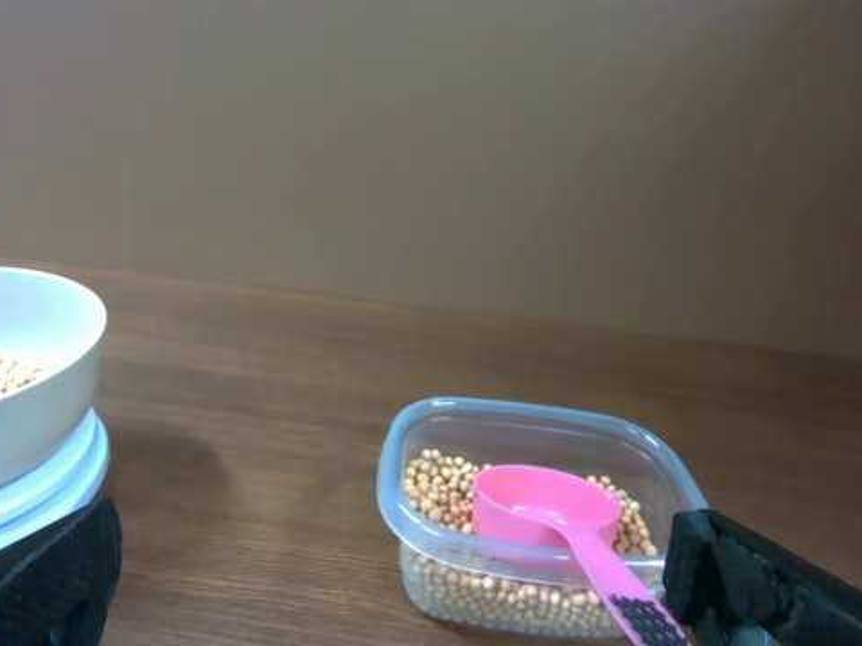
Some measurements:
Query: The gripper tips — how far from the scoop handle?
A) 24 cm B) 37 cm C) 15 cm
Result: C
